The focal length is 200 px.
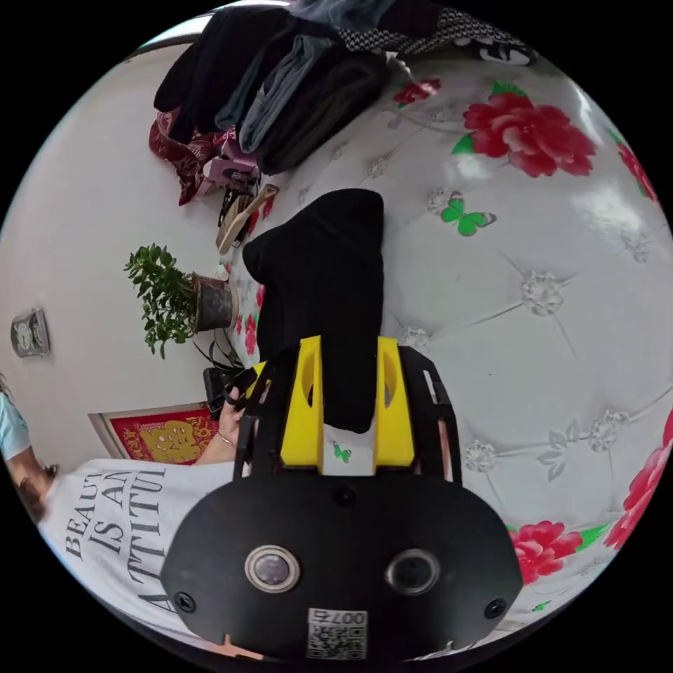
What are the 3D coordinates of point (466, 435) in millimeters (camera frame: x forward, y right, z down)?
(136, 110, 79)

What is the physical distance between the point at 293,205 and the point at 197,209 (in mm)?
837

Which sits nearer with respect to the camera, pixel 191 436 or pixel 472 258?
pixel 472 258

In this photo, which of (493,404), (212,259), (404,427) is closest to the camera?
(404,427)

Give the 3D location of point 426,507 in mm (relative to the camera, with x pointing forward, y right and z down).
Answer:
(39, 24, 45)

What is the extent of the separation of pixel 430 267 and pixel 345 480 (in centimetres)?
17.2

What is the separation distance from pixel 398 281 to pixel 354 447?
20.9cm

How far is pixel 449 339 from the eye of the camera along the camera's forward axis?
14.9cm

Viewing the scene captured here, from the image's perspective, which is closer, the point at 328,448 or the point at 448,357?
the point at 448,357

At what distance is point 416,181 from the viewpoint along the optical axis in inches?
6.01

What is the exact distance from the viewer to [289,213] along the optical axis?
0.352 m

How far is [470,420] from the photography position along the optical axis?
135 mm

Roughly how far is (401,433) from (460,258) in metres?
0.147

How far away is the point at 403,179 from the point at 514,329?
0.186 metres

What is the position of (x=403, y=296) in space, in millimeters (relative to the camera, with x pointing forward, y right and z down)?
(181, 63, -46)

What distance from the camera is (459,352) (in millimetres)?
143

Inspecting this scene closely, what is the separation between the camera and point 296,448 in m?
0.062

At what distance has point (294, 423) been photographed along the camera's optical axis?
70mm

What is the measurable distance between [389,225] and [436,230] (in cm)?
5.5

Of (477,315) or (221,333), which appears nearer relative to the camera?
(477,315)

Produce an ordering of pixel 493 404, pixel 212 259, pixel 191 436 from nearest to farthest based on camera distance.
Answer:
1. pixel 493 404
2. pixel 212 259
3. pixel 191 436

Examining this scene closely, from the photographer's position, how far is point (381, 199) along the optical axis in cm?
17.2

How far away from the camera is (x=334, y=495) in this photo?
0.146 feet
